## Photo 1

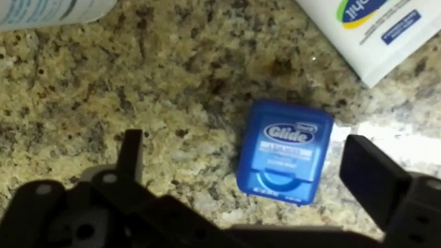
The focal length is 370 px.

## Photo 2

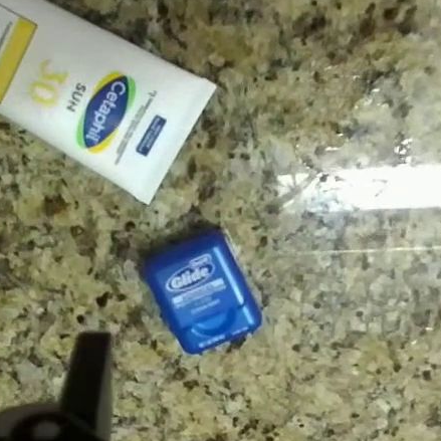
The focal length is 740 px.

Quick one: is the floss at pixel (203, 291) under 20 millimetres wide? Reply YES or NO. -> NO.
